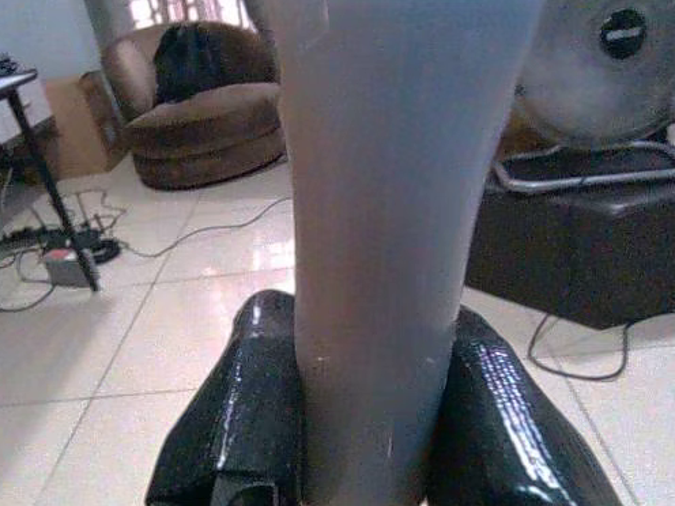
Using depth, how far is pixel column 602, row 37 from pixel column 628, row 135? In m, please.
0.202 metres
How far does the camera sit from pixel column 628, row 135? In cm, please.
115.7 centimetres
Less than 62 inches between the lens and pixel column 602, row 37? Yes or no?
Yes
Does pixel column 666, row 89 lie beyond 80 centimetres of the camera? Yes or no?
Yes
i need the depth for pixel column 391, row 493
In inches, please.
3.0 inches
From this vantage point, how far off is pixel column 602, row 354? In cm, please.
114.8 centimetres
